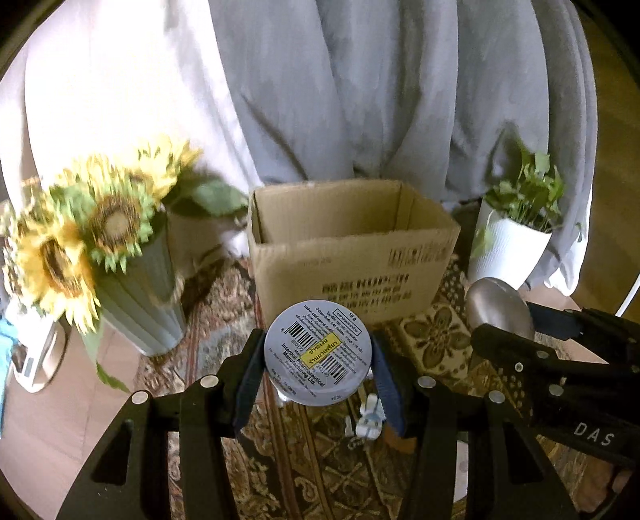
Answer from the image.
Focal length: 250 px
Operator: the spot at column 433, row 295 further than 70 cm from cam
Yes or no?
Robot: no
